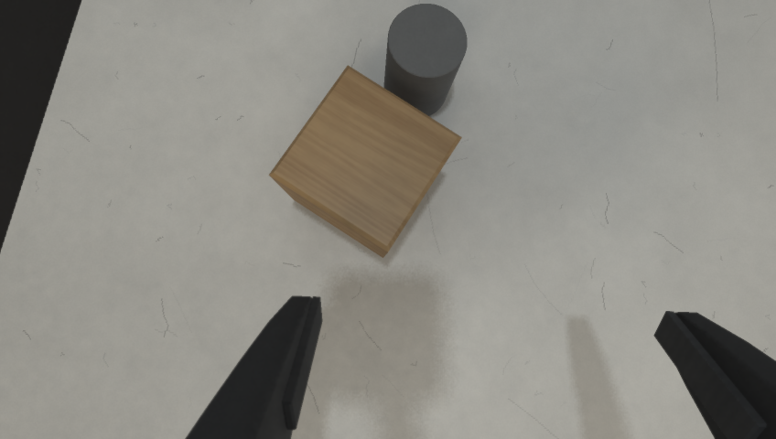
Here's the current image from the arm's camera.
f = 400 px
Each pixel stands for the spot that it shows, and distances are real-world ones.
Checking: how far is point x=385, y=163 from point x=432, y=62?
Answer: 48 millimeters
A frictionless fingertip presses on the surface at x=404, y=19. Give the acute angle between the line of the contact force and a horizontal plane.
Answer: 90 deg
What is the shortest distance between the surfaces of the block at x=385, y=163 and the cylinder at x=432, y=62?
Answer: 14 millimeters
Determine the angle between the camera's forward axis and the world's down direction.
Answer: 8 deg
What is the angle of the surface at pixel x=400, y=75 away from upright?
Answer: 0 deg
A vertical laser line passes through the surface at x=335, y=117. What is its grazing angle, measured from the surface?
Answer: 90 deg
